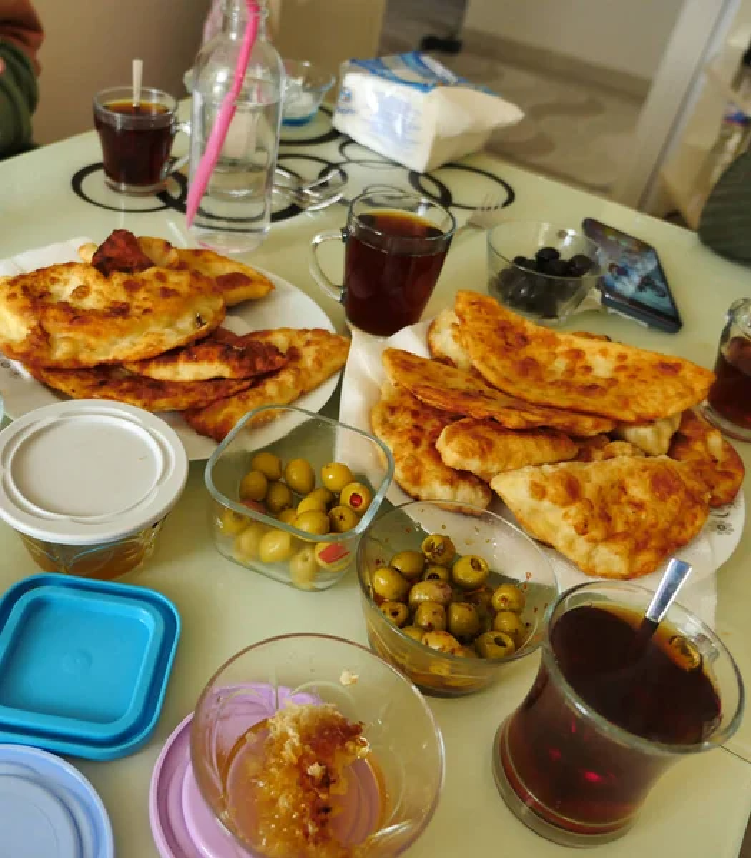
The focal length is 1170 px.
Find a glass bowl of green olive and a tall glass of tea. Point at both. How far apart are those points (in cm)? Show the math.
Glass bowl of green olive: at (452, 594), depth ≈ 55.3 cm
Tall glass of tea: at (611, 714), depth ≈ 46.8 cm
Gap in the image plane ≈ 6.8 cm
Depth gap = 55.3 - 46.8 = 8.5 cm
Total distance = √(gap in the image plane² + depth gap²) = √(6.8² + 8.5²) = 10.9 cm
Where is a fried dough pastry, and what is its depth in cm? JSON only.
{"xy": [575, 366], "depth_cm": 70.8}
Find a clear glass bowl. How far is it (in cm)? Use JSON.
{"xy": [359, 698], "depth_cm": 50.8}
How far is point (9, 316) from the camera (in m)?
0.642
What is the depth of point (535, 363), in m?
0.704
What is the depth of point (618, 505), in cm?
60.6
